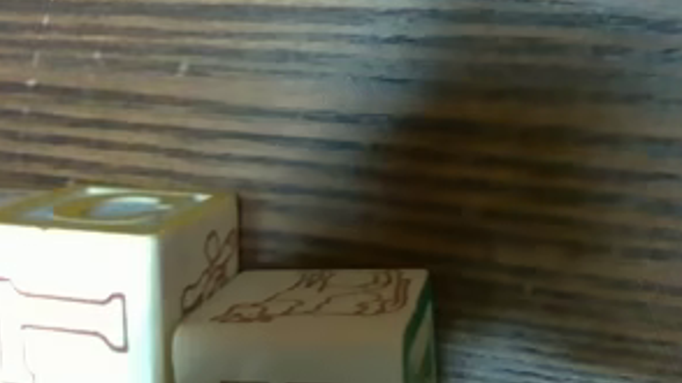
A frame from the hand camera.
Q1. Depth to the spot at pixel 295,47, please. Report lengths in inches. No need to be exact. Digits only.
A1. 5

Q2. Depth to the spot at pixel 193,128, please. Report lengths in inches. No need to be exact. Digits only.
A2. 5

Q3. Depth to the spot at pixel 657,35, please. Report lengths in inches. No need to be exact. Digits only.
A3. 4

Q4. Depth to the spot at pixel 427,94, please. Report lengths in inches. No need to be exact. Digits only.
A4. 4

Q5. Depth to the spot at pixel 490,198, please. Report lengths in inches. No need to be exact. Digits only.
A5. 4

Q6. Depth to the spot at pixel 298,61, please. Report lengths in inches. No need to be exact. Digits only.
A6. 5

